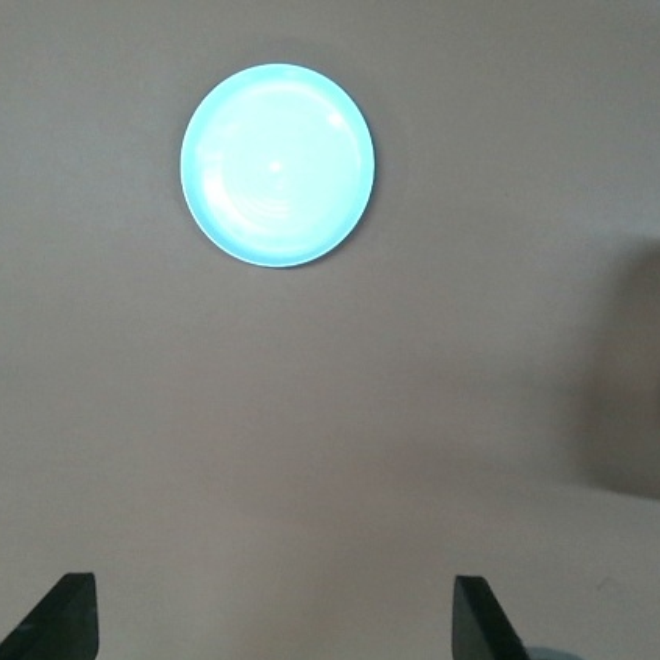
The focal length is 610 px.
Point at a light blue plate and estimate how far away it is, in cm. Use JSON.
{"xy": [278, 144], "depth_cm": 57.9}
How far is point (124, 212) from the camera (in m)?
0.607
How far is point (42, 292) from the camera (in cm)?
62.6
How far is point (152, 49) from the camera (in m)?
0.578
